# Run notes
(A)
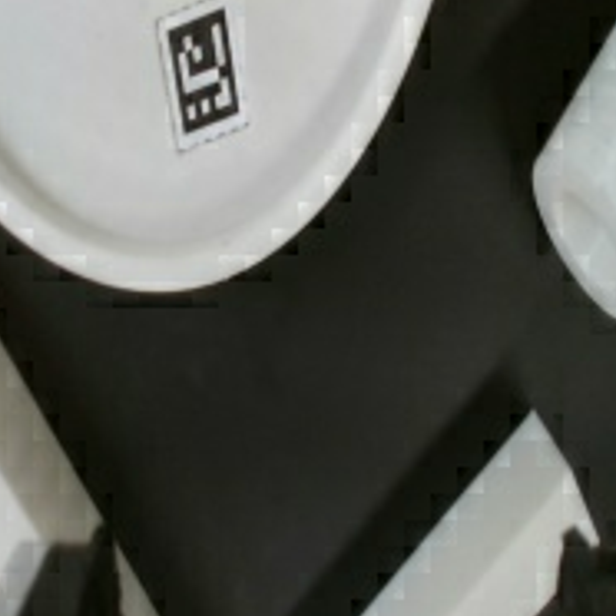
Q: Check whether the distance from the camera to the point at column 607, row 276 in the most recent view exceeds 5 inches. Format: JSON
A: {"estimate": true}
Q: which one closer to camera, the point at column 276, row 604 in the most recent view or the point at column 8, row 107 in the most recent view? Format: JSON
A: {"estimate": "point at column 8, row 107 in the most recent view"}
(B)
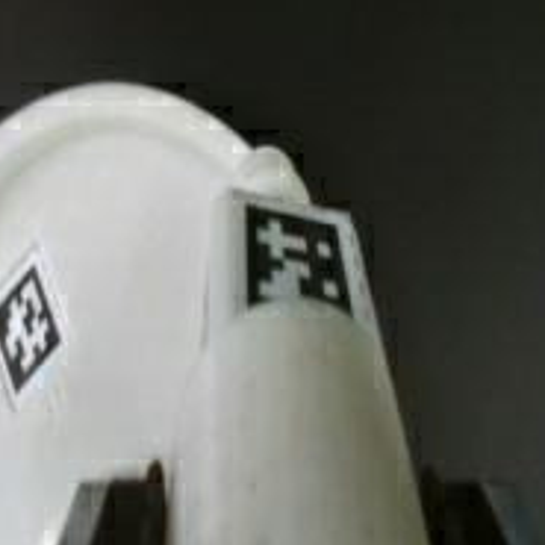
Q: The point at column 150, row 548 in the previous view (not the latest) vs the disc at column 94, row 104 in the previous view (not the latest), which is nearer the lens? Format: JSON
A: {"estimate": "disc at column 94, row 104 in the previous view (not the latest)"}
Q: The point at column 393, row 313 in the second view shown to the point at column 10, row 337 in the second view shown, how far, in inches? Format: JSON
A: {"estimate_in": 5.7}
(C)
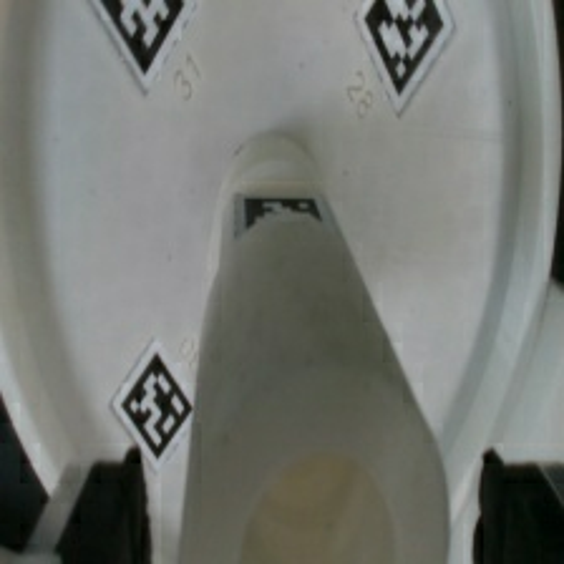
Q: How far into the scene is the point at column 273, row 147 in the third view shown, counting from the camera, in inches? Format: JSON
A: {"estimate_in": 5.7}
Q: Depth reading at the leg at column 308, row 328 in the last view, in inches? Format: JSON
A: {"estimate_in": 2.4}
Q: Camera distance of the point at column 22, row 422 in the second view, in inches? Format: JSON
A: {"estimate_in": 6.6}
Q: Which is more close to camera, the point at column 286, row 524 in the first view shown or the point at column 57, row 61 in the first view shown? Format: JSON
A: {"estimate": "point at column 57, row 61 in the first view shown"}
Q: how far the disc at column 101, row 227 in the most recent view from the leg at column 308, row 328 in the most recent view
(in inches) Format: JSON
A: {"estimate_in": 4.4}
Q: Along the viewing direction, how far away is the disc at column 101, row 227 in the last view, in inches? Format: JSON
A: {"estimate_in": 5.8}
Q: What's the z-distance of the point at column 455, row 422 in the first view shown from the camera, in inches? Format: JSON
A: {"estimate_in": 8.1}
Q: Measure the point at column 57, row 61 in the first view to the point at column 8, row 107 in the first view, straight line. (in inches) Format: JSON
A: {"estimate_in": 0.7}
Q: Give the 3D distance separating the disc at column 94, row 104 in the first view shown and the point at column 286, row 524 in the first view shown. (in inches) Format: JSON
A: {"estimate_in": 4.4}
